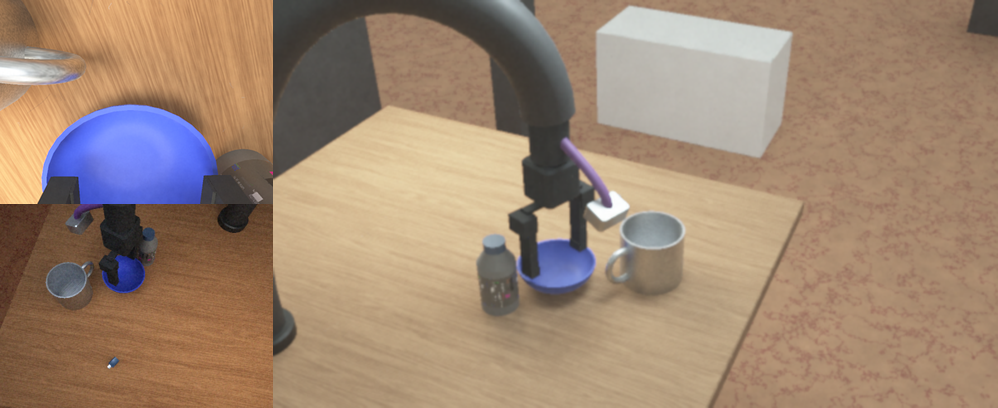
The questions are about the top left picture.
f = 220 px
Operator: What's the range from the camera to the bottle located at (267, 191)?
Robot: 5.1 in
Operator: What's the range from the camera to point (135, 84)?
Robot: 6.1 in
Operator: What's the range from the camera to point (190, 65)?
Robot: 6.0 in
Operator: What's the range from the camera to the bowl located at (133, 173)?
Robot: 6.7 in
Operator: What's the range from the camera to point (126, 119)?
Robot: 6.0 in
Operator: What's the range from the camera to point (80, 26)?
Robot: 5.5 in
